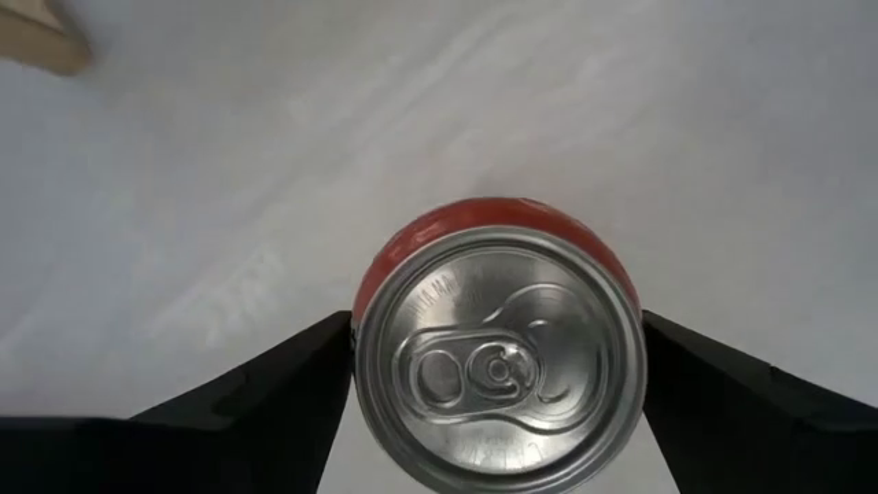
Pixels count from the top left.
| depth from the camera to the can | 9.0 cm. |
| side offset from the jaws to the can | Right 0.2 cm. |
